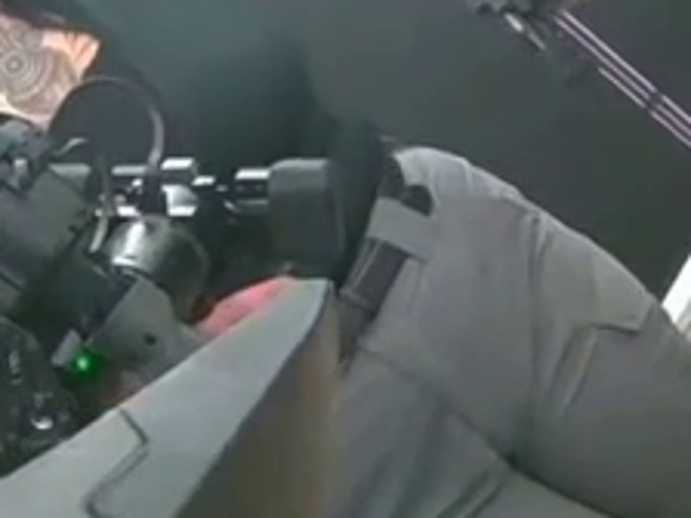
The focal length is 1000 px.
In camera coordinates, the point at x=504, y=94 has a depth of two hundred fifty-two centimetres.
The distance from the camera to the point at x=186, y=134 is seventy-four centimetres.
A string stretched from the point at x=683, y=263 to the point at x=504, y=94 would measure seventy-two centimetres.
